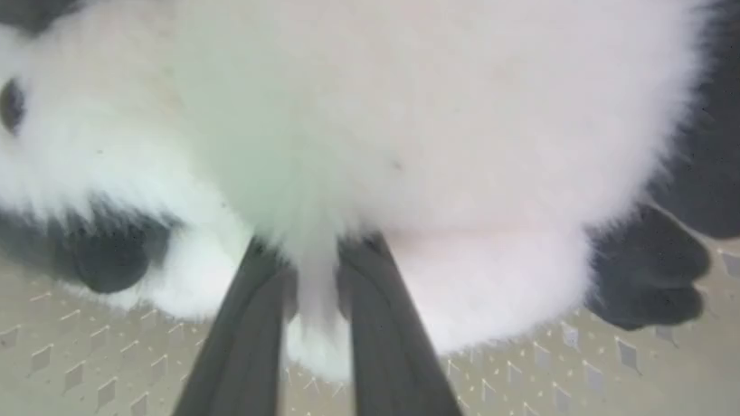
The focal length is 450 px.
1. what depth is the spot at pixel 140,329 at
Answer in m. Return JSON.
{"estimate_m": 0.175}
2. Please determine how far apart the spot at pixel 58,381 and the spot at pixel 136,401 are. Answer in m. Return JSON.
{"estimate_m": 0.028}
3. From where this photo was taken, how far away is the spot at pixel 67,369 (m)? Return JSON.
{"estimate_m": 0.150}
